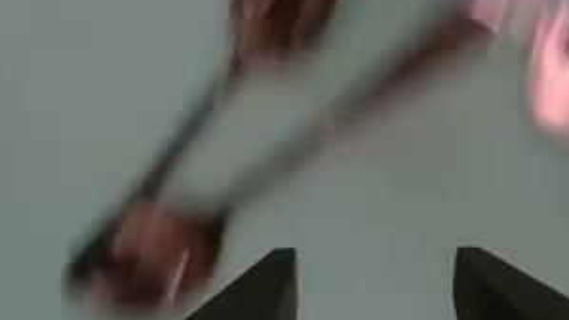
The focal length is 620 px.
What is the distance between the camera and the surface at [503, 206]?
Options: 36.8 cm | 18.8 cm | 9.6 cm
18.8 cm
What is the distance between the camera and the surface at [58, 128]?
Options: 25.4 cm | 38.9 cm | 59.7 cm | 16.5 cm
25.4 cm
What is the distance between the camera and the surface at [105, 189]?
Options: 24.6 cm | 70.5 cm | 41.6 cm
24.6 cm
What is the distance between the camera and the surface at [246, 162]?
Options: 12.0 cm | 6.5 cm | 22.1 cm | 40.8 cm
22.1 cm
